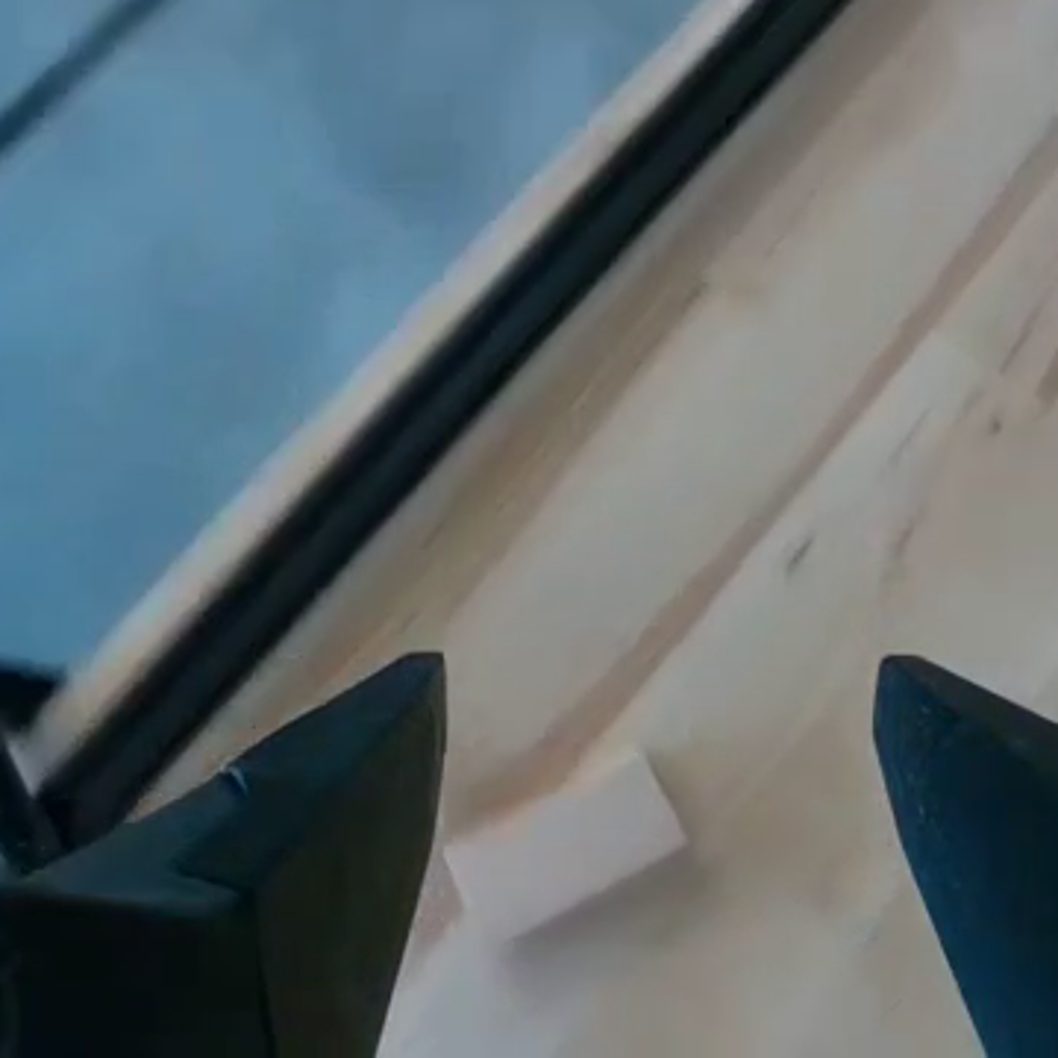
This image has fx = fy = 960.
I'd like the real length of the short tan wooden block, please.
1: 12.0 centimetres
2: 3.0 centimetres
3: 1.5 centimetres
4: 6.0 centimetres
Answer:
4
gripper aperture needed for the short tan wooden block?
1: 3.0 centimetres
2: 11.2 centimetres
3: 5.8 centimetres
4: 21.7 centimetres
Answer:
1
